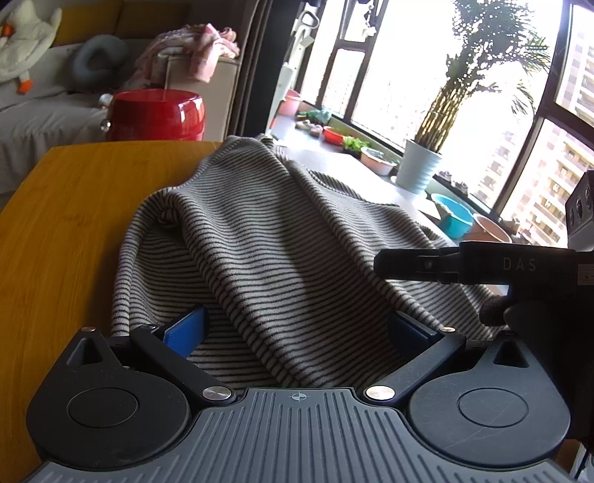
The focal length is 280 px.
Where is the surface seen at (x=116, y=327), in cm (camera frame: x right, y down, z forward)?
(-8.9, 4.1, 11.1)

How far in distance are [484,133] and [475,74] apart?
0.465 m

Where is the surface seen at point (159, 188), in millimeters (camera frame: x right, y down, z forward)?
(-143, -59, 260)

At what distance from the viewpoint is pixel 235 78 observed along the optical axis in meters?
0.792

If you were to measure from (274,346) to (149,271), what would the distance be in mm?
89

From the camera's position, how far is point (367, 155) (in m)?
2.224

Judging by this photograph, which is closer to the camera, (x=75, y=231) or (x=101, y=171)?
(x=75, y=231)

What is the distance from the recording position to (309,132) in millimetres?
2858

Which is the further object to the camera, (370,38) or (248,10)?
(370,38)

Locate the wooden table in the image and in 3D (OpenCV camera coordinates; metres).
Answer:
[74,208], at (-0.210, -0.035, 0.198)

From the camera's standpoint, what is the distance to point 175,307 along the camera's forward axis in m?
0.142

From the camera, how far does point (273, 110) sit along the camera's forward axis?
172.5cm

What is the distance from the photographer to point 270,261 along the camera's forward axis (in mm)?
160

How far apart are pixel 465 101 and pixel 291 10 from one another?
4.324ft

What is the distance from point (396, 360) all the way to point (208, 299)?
4.26 inches

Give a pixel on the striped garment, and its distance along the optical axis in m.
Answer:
(267, 238), 0.172 m

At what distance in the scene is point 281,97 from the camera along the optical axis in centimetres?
172.0

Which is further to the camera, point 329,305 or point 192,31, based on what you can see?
point 192,31

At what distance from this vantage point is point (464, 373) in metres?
0.061
